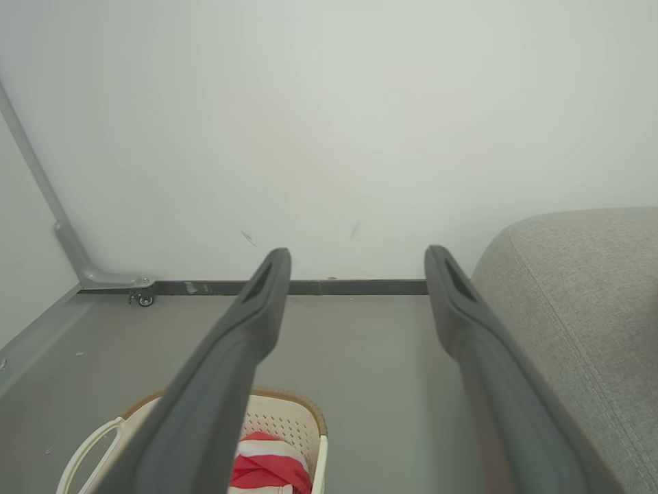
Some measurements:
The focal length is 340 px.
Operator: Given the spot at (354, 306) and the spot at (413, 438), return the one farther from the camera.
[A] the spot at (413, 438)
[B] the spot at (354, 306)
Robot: B
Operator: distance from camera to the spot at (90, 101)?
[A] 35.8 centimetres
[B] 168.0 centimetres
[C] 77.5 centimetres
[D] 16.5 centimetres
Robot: C
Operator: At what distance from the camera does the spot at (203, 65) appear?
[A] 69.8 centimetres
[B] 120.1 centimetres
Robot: A
